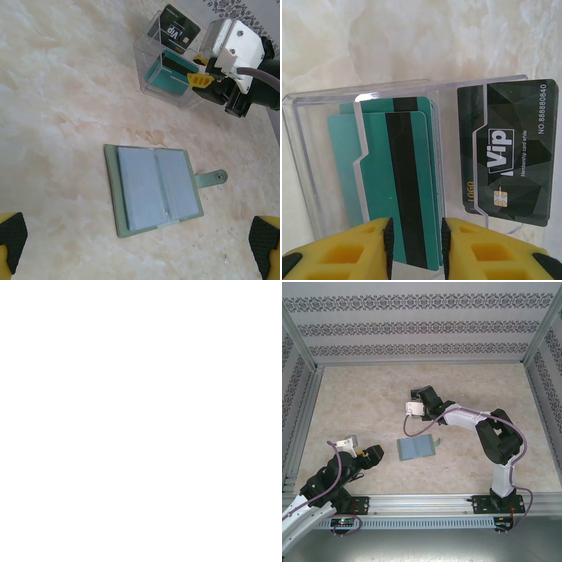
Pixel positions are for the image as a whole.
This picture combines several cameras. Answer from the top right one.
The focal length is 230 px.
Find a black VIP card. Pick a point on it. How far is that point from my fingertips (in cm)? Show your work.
Where the fingertips would meet: at (418, 228), depth ≈ 9.3 cm
Black VIP card: at (510, 151), depth ≈ 13.8 cm
Forward = object depth − fingertip depth = 13.8 − 9.3 = 4.5 cm
Right of the fingertips ≈ 5.6 cm
Down from the fingertips ≈ -3.0 cm
Straight-line distance = √(forward² + right² + down²) = √(4.5² + 5.6² + (-3.0)²) = 7.8 cm
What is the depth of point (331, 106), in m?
0.12
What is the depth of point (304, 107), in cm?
11.5
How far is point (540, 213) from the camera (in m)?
0.14
